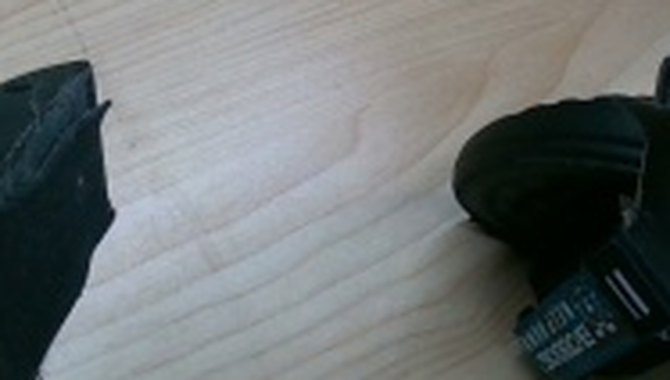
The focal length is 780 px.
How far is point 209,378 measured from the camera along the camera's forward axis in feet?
0.680

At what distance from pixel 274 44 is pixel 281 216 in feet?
0.214

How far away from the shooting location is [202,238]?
22.6cm

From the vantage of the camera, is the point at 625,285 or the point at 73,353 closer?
the point at 625,285

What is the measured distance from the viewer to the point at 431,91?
26.1 cm

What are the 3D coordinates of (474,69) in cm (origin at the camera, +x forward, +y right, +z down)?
(26.7, 4.8, -4.2)

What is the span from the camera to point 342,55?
10.38 inches

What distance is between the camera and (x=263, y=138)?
9.63 inches

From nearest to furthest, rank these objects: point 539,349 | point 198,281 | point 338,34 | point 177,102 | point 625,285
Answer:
point 625,285, point 539,349, point 198,281, point 177,102, point 338,34

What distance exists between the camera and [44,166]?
88 millimetres

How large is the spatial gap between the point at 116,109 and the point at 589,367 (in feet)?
0.510

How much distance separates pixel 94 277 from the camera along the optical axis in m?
0.216

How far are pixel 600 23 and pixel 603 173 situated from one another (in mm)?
135

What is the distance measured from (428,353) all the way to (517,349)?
0.026 meters

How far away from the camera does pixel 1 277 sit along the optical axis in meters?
0.077

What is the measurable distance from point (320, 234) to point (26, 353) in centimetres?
14.9

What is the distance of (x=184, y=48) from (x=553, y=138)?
0.438 feet

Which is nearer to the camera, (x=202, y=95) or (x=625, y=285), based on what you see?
(x=625, y=285)

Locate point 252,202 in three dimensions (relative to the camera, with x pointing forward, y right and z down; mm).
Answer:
(233, -25, 3)

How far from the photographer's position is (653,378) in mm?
221

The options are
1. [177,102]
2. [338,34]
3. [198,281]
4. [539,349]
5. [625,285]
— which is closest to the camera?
[625,285]

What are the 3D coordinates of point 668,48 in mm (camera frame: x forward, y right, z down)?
(282, 122, -52)

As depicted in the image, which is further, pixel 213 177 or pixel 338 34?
pixel 338 34
